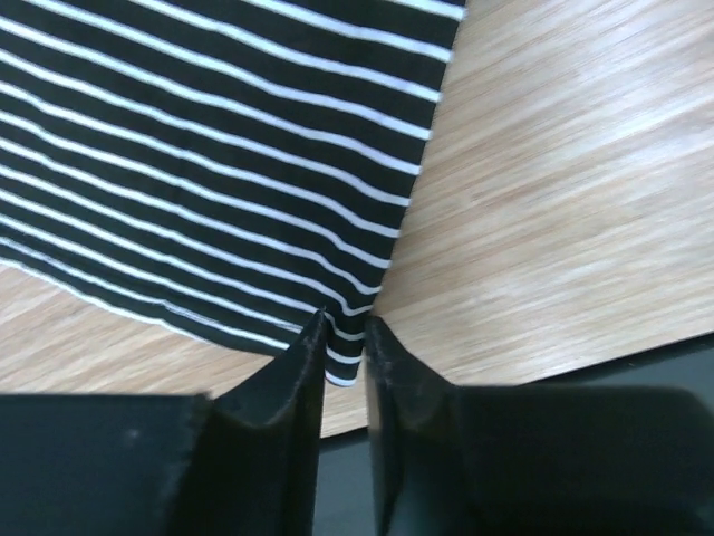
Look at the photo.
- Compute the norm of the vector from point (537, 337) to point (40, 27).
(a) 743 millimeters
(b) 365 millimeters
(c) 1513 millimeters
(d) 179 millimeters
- d
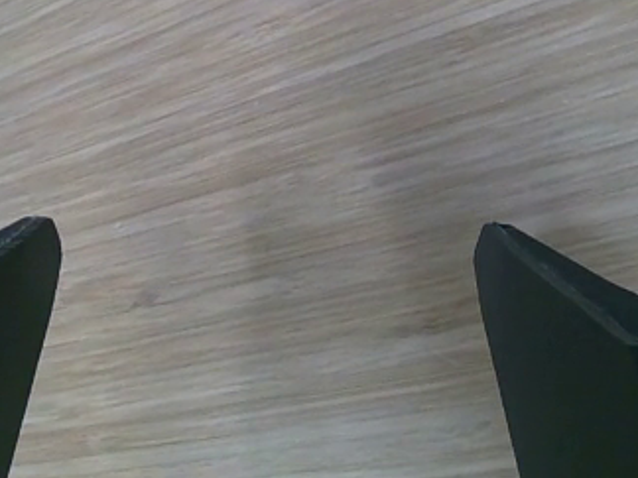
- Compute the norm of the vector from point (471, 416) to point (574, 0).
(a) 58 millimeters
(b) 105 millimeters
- b
